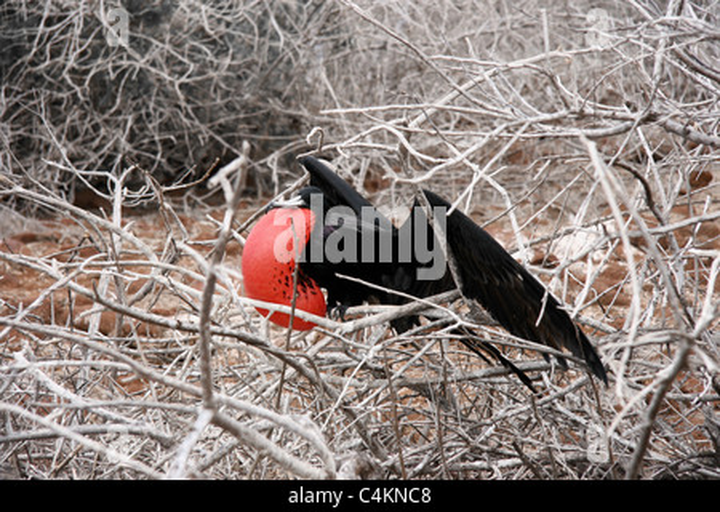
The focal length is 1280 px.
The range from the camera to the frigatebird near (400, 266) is 2.58 m.
